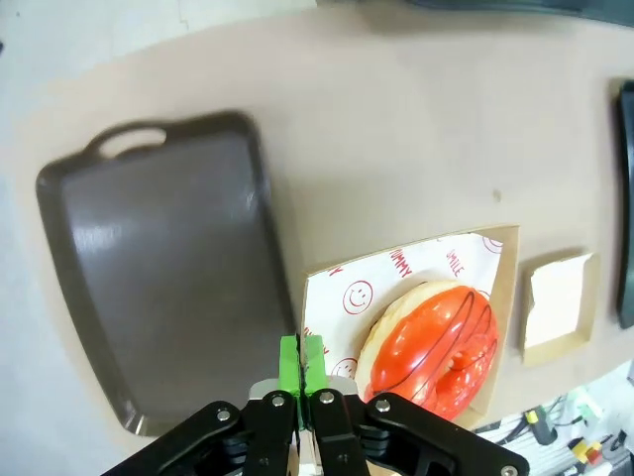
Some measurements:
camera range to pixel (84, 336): 40.2 centimeters
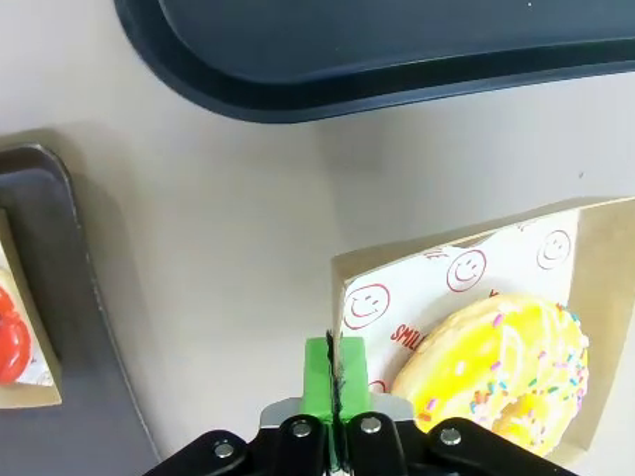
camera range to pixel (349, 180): 32.0 centimeters
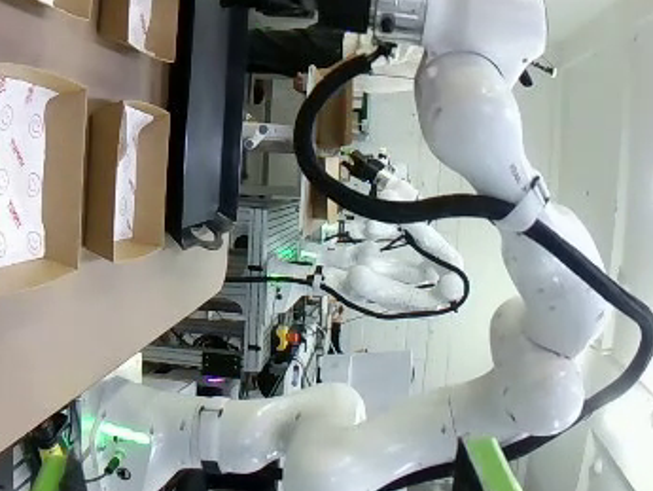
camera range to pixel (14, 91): 43.1 centimeters
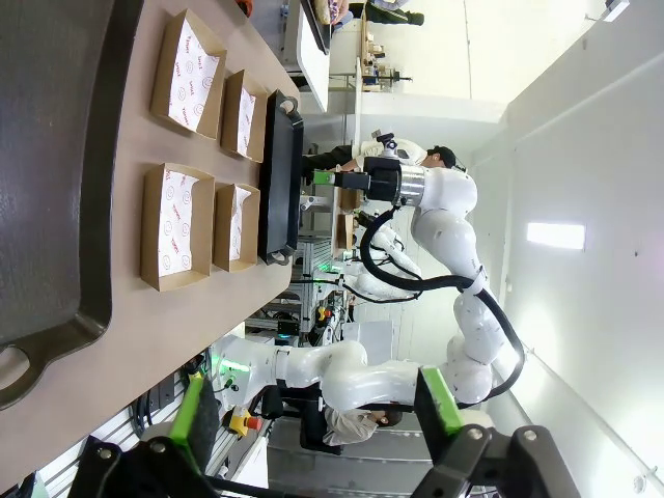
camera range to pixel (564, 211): 264.0 centimeters
